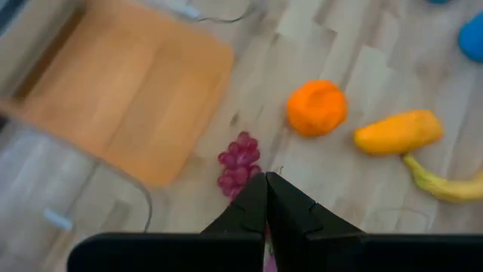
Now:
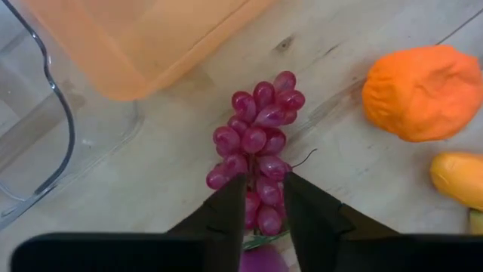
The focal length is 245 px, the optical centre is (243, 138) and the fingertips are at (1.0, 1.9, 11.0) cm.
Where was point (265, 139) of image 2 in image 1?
[246, 171]
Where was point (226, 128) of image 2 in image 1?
[223, 176]
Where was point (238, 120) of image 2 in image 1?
[227, 169]
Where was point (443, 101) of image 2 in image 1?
[326, 106]
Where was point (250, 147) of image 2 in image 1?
[240, 180]
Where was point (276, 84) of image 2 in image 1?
[238, 140]
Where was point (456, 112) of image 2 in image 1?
[336, 107]
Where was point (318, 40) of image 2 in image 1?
[252, 108]
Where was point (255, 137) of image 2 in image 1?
[240, 171]
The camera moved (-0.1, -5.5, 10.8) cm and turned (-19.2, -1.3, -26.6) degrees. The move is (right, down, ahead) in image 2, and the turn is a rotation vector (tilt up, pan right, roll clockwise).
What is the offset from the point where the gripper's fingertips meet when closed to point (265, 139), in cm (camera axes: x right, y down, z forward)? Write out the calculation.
Match in image 1: (246, 171)
Lens distortion: small
Corrected for the turn = (246, 171) rotated by (19.2, 1.3, 26.6) degrees = (255, 90)
Disparity in y = 90 - 139 = -49 px
Pixels from centre = 90 - 138 = -48 px
Depth = (focal length * move down - pixels from centre * move ahead) / disparity = (245 * (-5.5) - (-48) * 10.8) / (-49) = (-1347.5 - (-518.4)) / (-49) = -829.1 / (-49) = 16.9 cm
Right of the camera = (x - centre x) * depth / focal length = (265 - 243) * 16.9 / 245 = 1.5 cm
Down from the camera = (y - centre y) * depth / focal length = (139 - 138) * 16.9 / 245 = 0.1 cm
From the fingertips = (right, down, depth) - fingertips = (1.5, 0.1, 16.9) - (1.0, 1.9, 11.0) = (0.5, -1.8, 5.9) cm
Between the fingers? no
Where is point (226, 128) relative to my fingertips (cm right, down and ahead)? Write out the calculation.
Match in image 1: (223, 176)
Lens distortion: small
Corrected for the turn = (223, 176) rotated by (19.2, 1.3, 26.6) degrees = (232, 84)
Disparity in y = 84 - 128 = -44 px
Pixels from centre = 84 - 138 = -54 px
Depth = (focal length * move down - pixels from centre * move ahead) / disparity = (245 * (-5.5) - (-54) * 10.8) / (-44) = (-1347.5 - (-583.2)) / (-44) = -764.3 / (-44) = 17.4 cm
Right of the camera = (x - centre x) * depth / focal length = (226 - 243) * 17.4 / 245 = -1.2 cm
Down from the camera = (y - centre y) * depth / focal length = (128 - 138) * 17.4 / 245 = -0.7 cm
From the fingertips = (right, down, depth) - fingertips = (-1.2, -0.7, 17.4) - (1.0, 1.9, 11.0) = (-2.2, -2.6, 6.4) cm
Between the fingers? no
